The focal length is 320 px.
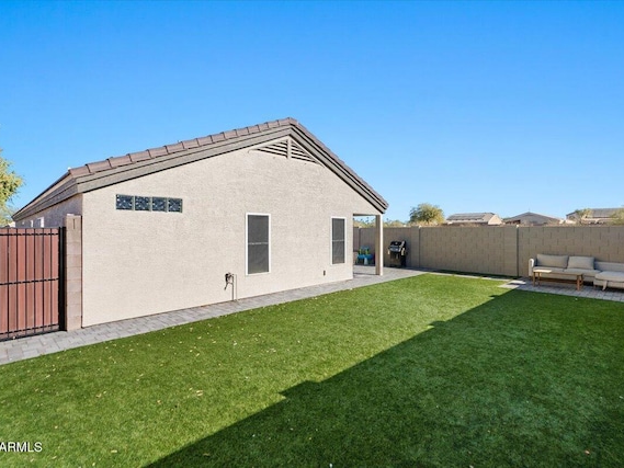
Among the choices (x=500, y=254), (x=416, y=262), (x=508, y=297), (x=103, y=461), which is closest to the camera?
(x=103, y=461)

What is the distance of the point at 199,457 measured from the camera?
8.93 ft

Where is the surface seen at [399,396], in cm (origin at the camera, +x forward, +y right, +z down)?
(380, 105, 195)

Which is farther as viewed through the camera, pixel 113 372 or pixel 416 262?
pixel 416 262

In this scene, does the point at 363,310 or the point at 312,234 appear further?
the point at 312,234

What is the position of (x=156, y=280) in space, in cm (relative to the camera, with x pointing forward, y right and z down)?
(762, -373, 110)

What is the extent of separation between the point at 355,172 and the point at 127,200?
826 cm

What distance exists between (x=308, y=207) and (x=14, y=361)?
27.0 ft

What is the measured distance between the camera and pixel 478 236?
48.9ft

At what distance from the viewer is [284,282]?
414 inches

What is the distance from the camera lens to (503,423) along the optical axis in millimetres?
3268

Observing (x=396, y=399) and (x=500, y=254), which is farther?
(x=500, y=254)

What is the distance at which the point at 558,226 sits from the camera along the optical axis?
41.8 ft

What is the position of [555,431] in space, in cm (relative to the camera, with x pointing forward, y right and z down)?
(314, 242, 196)

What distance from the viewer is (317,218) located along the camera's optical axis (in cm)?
1151

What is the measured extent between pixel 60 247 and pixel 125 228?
1.20 meters

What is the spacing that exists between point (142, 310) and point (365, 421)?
615 cm

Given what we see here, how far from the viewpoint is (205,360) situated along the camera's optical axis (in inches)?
196

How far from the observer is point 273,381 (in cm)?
422

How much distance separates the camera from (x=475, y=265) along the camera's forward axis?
594 inches

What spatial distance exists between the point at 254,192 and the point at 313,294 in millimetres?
3644

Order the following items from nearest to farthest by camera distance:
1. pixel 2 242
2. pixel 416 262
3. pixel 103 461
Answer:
1. pixel 103 461
2. pixel 2 242
3. pixel 416 262

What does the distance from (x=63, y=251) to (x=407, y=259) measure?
15139 millimetres
